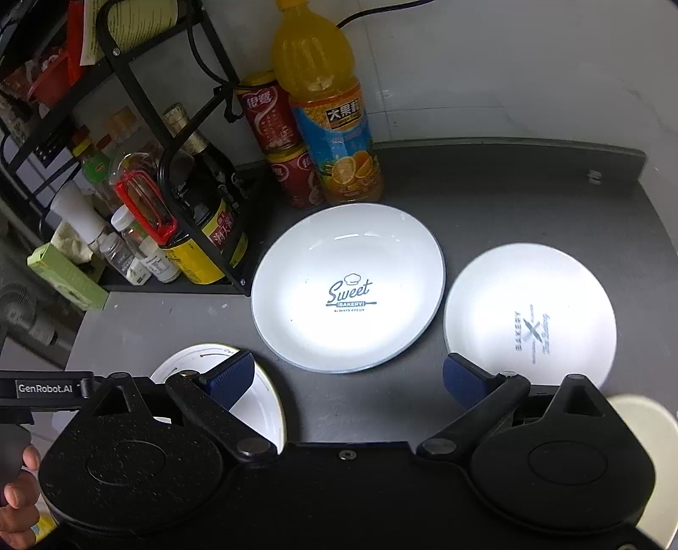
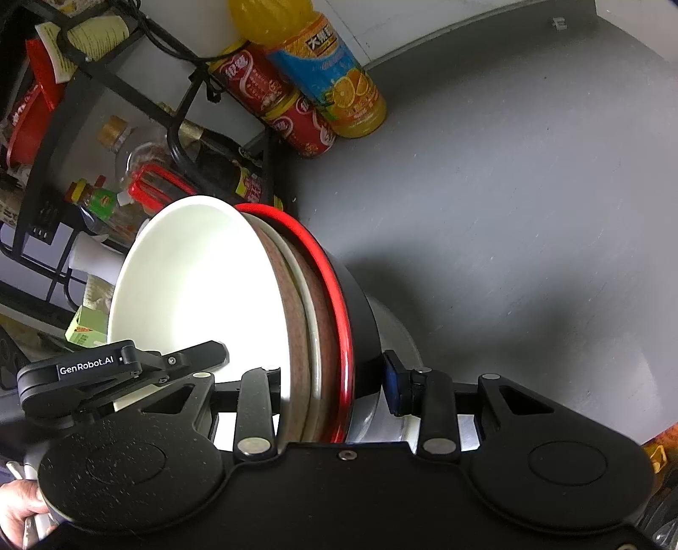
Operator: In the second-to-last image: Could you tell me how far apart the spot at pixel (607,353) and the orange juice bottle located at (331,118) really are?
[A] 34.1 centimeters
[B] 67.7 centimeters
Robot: A
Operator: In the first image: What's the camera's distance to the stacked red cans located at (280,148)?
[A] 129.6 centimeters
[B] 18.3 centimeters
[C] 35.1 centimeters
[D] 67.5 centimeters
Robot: C
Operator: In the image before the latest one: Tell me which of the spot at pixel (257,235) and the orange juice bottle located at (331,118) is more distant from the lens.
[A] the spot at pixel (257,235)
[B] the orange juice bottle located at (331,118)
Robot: A
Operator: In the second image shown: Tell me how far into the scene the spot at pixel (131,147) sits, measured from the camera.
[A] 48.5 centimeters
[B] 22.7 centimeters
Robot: B
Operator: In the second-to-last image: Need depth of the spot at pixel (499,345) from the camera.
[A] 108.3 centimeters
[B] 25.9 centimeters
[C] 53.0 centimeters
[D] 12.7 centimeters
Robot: B
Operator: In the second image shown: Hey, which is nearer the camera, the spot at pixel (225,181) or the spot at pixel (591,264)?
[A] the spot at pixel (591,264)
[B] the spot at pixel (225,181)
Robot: A
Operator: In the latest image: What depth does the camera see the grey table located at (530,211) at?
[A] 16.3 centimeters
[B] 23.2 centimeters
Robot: B
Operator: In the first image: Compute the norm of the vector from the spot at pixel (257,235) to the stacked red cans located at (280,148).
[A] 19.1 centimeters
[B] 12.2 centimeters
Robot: B
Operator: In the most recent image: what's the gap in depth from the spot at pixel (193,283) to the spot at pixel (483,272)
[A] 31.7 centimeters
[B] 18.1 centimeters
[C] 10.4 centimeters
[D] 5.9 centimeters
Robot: D
